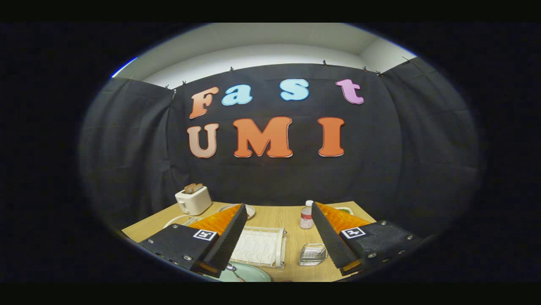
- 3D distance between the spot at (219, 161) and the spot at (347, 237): 88.7 cm
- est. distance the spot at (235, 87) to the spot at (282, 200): 87.5 cm
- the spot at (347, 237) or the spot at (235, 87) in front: the spot at (347, 237)
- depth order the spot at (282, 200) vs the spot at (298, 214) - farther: the spot at (282, 200)
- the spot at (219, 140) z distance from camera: 83.3 cm
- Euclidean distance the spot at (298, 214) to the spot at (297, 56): 113.7 cm
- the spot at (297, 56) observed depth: 70.4 cm
